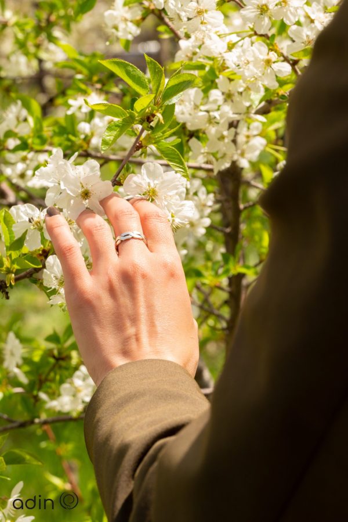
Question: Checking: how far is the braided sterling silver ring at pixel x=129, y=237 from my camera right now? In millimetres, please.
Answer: 571 mm

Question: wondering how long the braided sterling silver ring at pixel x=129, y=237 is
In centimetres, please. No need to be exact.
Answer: 2 cm

